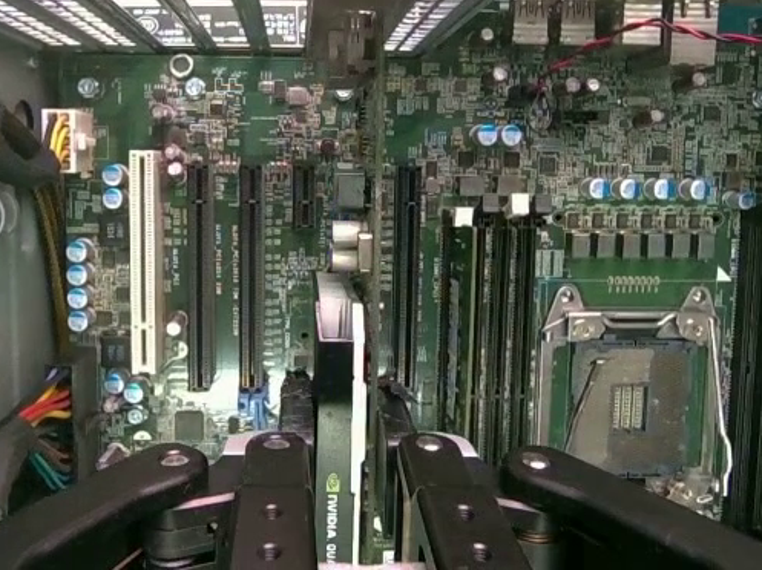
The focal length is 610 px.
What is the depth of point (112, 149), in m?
0.238
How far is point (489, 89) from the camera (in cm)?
24.0
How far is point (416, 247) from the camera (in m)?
0.241
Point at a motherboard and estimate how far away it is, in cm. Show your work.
Position in the image: (537, 224)
Edges: (68, 213), (737, 276)
Size in pixels = √((737 - 68)² + (276 - 213)²) = 672 px
Real size ≈ 27.4 cm
Depth = focal length · real size / size in pixels = 610 · 27.4 / 672 = 24.9 cm
